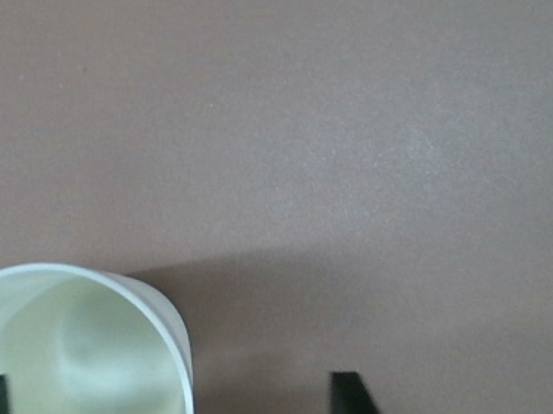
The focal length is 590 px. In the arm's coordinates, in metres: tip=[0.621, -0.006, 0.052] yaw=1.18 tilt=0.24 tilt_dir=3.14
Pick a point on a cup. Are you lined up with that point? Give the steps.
Cup: at (89, 345)
Where the gripper would land: (192, 348)
Offset right in the picture ≈ -0.038 m
Offset up in the picture ≈ 0.001 m
Picture right, in the arm's axes = (cos(yaw), sin(yaw)) = (cos(1.18), sin(1.18)) = (0.381, 0.925)
Picture up, in the arm's axes = (-sin(yaw), cos(yaw)) = (-0.925, 0.381)
Move = offset right · picture right + offset up · picture up = -0.038 · (0.381, 0.925) + 0.001 · (-0.925, 0.381) = (-0.015, -0.035) m
Goal = tip + move = (0.621, -0.006) + (-0.015, -0.035) = (0.606, -0.041) m
Distance to move = √((-0.015)² + (-0.035)²) = 0.038 m
Lined up (within 0.02 m)? 0.038 ≥ 0.02, so no
